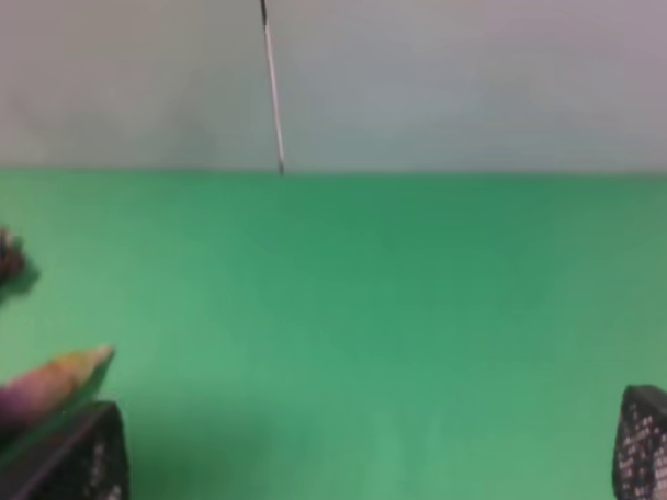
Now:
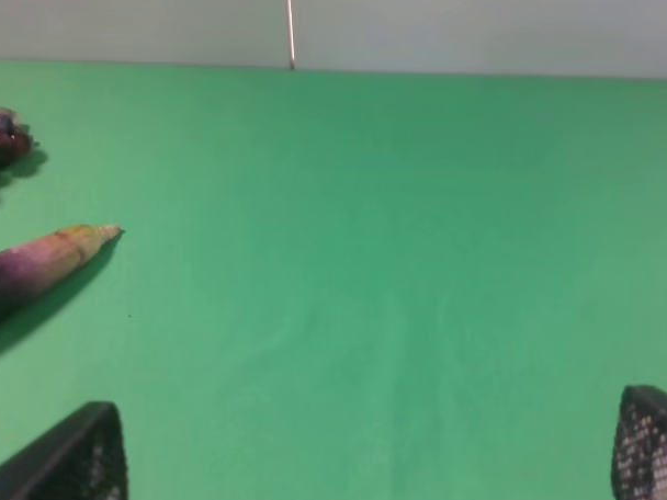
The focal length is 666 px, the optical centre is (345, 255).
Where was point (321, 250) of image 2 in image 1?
[311, 369]
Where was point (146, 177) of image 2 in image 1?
[138, 292]
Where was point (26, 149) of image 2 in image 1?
[20, 267]
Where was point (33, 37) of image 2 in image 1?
[25, 145]
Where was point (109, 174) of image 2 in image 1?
[101, 290]
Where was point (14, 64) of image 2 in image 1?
[7, 170]
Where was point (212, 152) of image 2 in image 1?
[202, 262]
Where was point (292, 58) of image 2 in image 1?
[280, 158]
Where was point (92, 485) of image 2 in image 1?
on the gripper
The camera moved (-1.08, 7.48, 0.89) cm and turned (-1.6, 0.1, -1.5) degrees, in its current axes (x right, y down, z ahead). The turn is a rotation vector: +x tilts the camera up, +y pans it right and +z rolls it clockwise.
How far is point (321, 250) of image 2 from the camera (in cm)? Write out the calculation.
Same point in image 1: (311, 369)
Lens distortion: small
With the camera's turn undone = (311, 369) rotated by (1.6, -0.1, 1.5) degrees = (307, 349)
Parallax in y = 349 − 250 = 99 px
Pixels from centre = 349 − 255 = 94 px
Depth = (focal length × move down − pixels from centre × move ahead) / parallax = (666 × 7.48 − 94 × 0.89) / 99 = (4981.68 − 83.66) / 99 = 4898.02 / 99 = 49.5 cm
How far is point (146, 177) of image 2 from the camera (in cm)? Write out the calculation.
Same point in image 1: (138, 292)
Lens distortion: small
With the camera's turn undone = (138, 292) rotated by (1.6, -0.1, 1.5) degrees = (136, 268)
Parallax in y = 268 − 177 = 91 px
Pixels from centre = 268 − 255 = 13 px
Depth = (focal length × move down − pixels from centre × move ahead) / parallax = (666 × 7.48 − 13 × 0.89) / 91 = (4981.68 − 11.57) / 91 = 4970.11 / 91 = 54.6 cm
